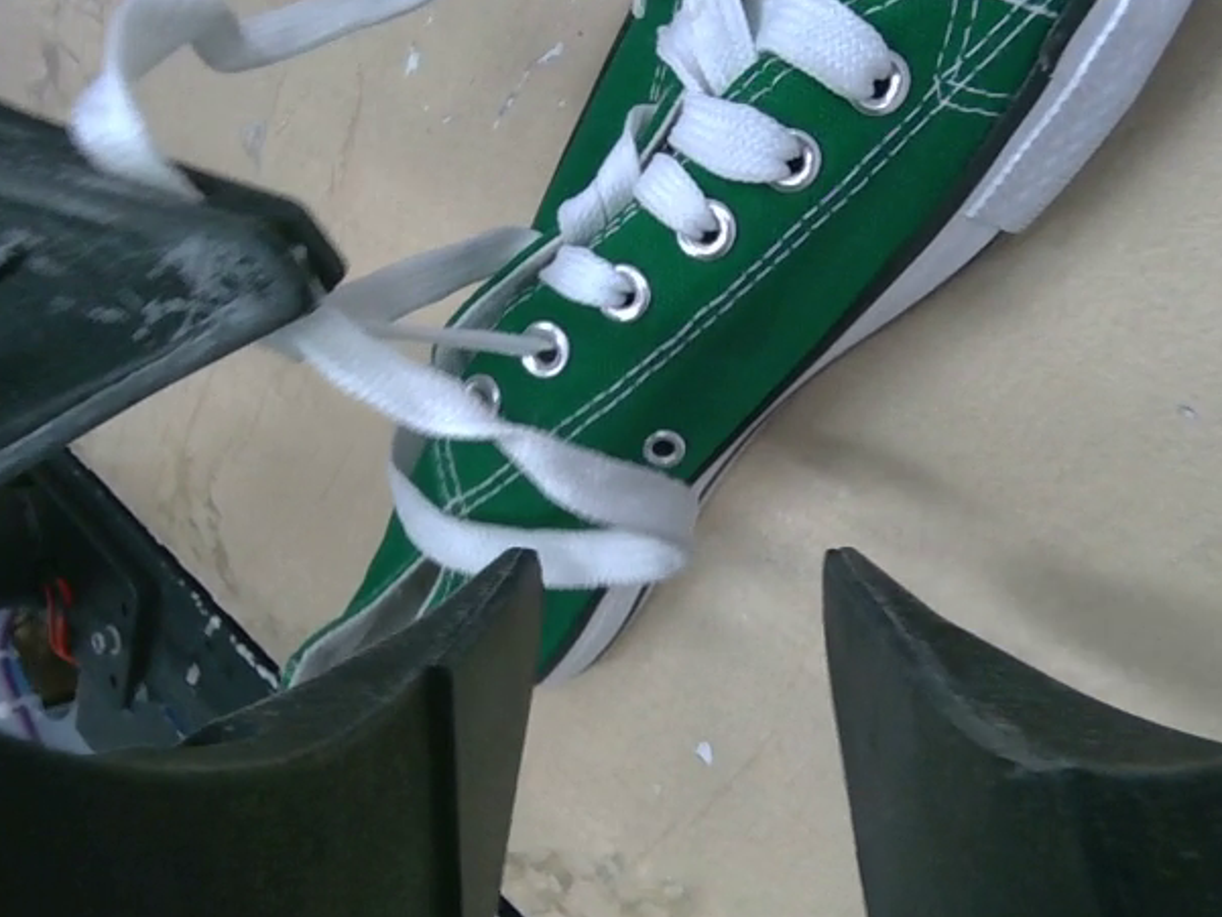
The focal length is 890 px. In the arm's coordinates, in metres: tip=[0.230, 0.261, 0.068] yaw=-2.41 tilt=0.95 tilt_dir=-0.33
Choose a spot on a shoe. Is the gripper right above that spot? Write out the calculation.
Shoe: pixel (873, 114)
Going straight down, the gripper lands at: (833, 519)
Gap right in the picture: about 0.029 m
Gap up in the picture: about 0.071 m
Picture right, in the arm's axes = (cos(yaw), sin(yaw)) = (cos(-2.41), sin(-2.41)) = (-0.744, -0.668)
Picture up, in the arm's axes = (-sin(yaw), cos(yaw)) = (0.668, -0.744)
Move = gap right * picture right + gap up * picture up = 0.029 * (-0.744, -0.668) + 0.071 * (0.668, -0.744) = (0.026, -0.072) m
Target = tip + move = (0.230, 0.261) + (0.026, -0.072) = (0.256, 0.189) m
Length of the move = sqrt(0.026^2 + (-0.072)^2) = 0.077 m
Lined up (within 0.02 m)? 0.077 >= 0.02, so no
